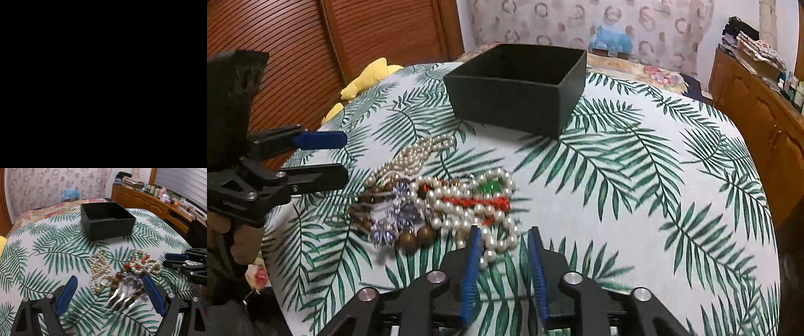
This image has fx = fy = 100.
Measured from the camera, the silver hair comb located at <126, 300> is 13 cm away.
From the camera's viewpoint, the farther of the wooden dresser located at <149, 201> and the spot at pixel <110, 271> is the wooden dresser located at <149, 201>.
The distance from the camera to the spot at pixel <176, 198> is 109 cm.
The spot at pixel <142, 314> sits 13 cm from the camera.
